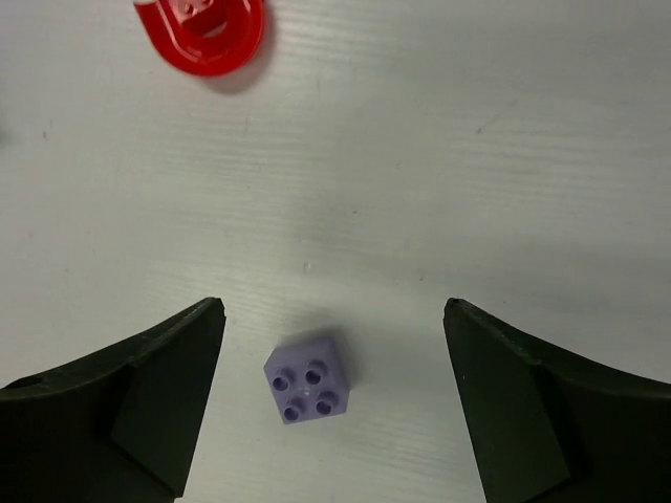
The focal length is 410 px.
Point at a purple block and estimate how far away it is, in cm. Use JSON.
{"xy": [306, 376], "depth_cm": 18.8}
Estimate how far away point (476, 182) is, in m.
0.177
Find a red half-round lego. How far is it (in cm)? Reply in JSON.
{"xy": [206, 37], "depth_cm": 16.5}
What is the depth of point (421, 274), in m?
0.189
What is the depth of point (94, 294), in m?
0.215
